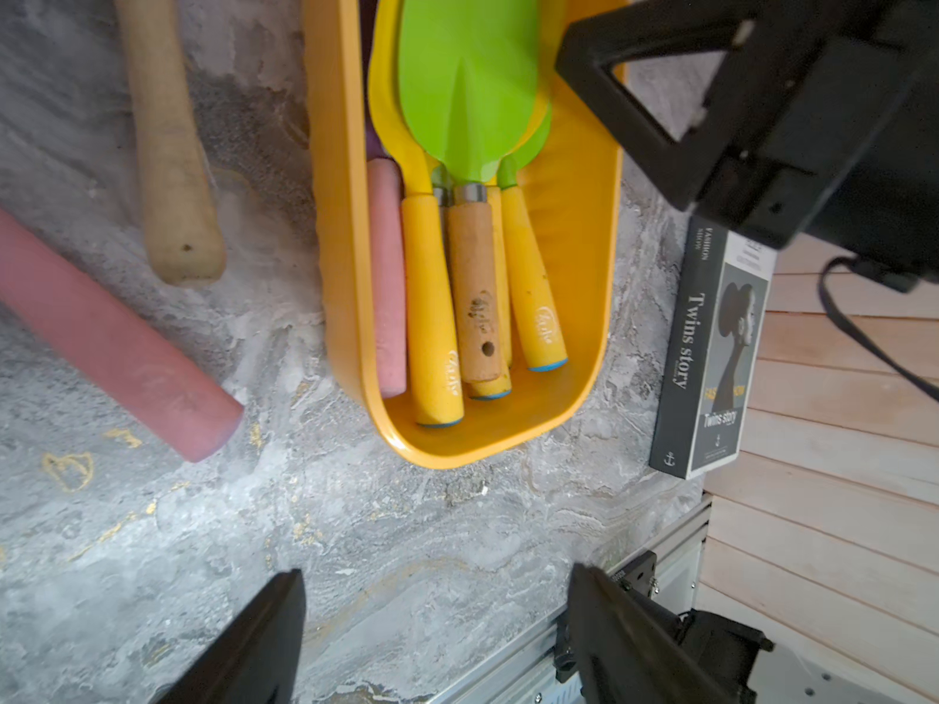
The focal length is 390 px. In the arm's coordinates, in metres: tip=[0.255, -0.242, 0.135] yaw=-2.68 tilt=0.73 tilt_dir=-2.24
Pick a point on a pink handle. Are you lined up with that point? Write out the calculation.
Pink handle: at (66, 306)
Going straight down, the gripper lands at: (277, 436)
Error right in the image ≈ -0.065 m
Error up in the image ≈ 0.061 m
Image right, in the arm's axes = (cos(yaw), sin(yaw)) = (cos(-2.68), sin(-2.68)) = (-0.895, -0.445)
Image up, in the arm's axes = (-sin(yaw), cos(yaw)) = (0.445, -0.895)
Move = error right · image right + error up · image up = -0.065 · (-0.895, -0.445) + 0.061 · (0.445, -0.895) = (0.085, -0.026) m
New position = tip + move = (0.255, -0.242) + (0.085, -0.026) = (0.340, -0.268) m
Length of the move = √(0.085² + (-0.026)²) = 0.089 m
Lined up (within 0.02 m)? 0.089 ≥ 0.02, so no
